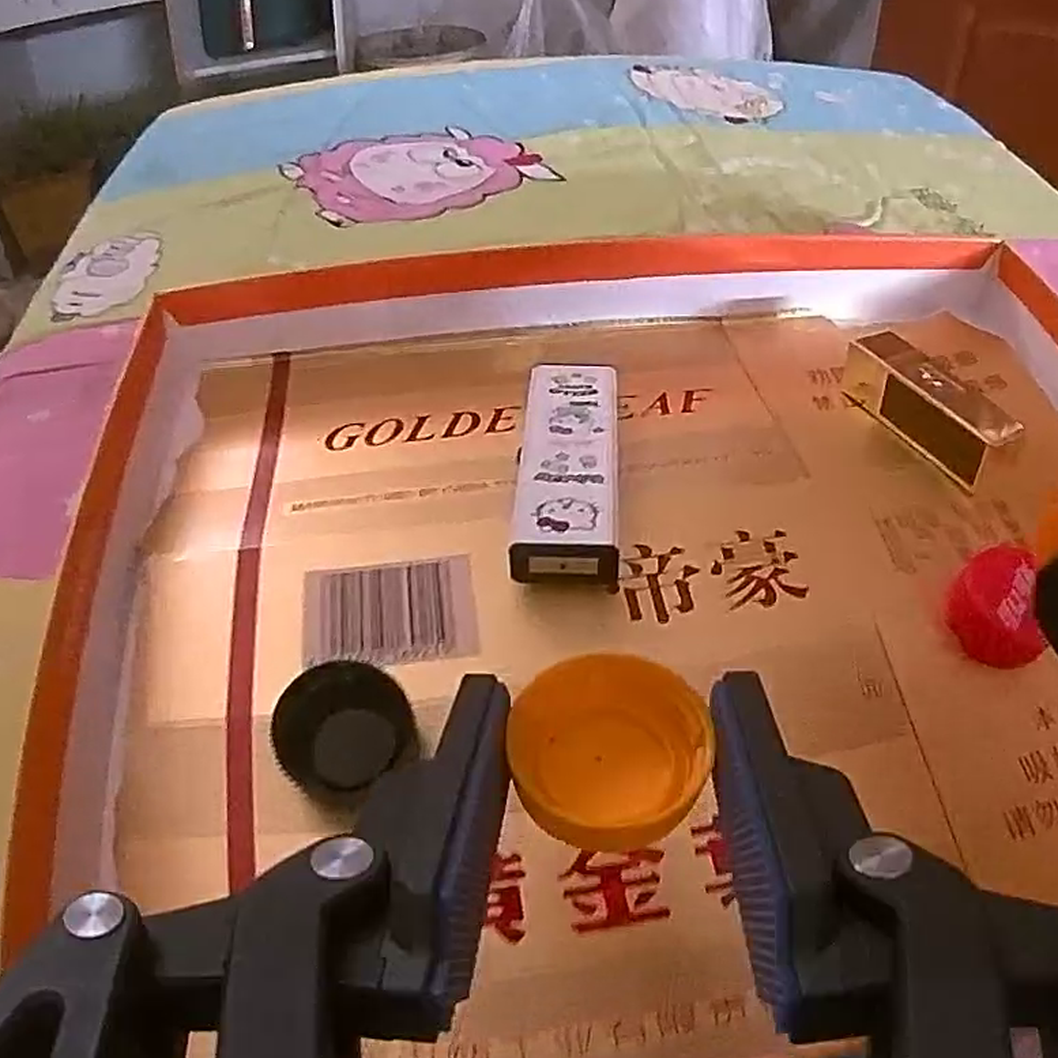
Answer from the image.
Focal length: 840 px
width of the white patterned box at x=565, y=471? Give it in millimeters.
25
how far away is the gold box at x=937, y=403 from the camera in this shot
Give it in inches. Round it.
9
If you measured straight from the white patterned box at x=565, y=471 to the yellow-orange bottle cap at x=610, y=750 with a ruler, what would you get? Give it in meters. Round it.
0.10
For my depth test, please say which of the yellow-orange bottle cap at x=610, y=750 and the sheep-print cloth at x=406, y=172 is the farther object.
sheep-print cloth
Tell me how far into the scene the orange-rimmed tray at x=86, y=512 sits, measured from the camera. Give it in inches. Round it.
7
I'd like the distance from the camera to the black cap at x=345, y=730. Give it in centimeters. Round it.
16
